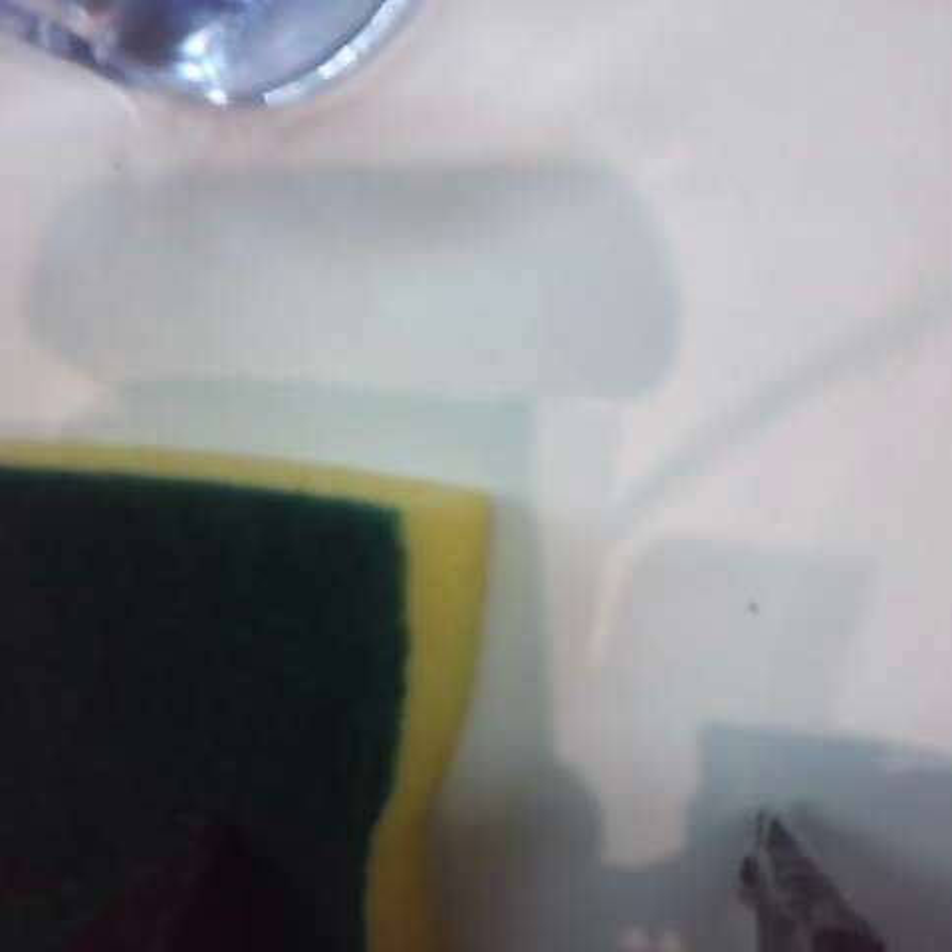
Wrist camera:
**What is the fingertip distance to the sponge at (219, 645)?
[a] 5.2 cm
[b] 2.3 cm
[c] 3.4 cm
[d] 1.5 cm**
c

